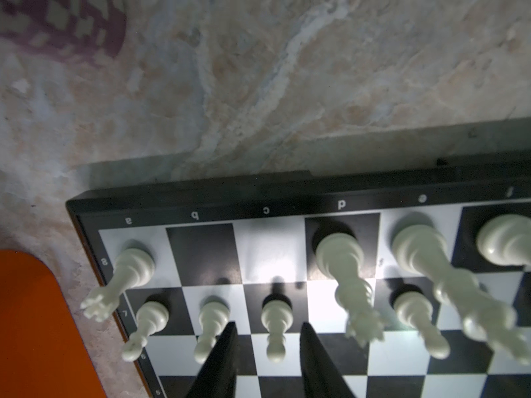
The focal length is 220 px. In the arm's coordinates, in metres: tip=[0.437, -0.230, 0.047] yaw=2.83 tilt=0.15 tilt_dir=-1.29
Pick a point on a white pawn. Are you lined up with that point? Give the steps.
White pawn: at (276, 310)
Where the gripper would land: (268, 304)
Error right in the image ~ 0.004 m
Error up in the image ~ -0.003 m
Image right, in the arm's axes = (cos(yaw), sin(yaw)) = (cos(2.83), sin(2.83)) = (-0.952, 0.307)
Image up, in the arm's axes = (-sin(yaw), cos(yaw)) = (-0.307, -0.952)
Move = error right * image right + error up * image up = 0.004 * (-0.952, 0.307) + (-0.003) * (-0.307, -0.952) = (-0.003, 0.004) m
New position = tip + move = (0.437, -0.230) + (-0.003, 0.004) = (0.434, -0.226) m
Length of the move = sqrt((-0.003)**2 + 0.004**2) = 0.005 m
Lined up (within 0.02 m)? 0.005 < 0.02, so yes
